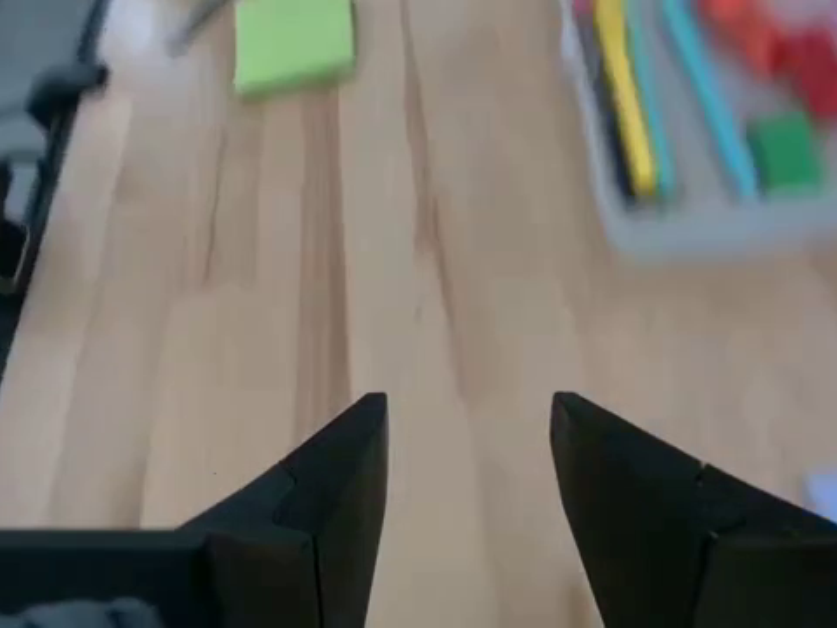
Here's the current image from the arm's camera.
Q: In the horizontal range covered by the small green rectangular eraser at (293, 32) and the yellow pen at (623, 79), is the yellow pen at (623, 79) at the left or right end?
A: Right.
Q: If you widened the canvas to add room next to the yellow pen at (623, 79) on the side away from the small green rectangular eraser at (293, 32), which edge would you extend, left or right?
A: Right.
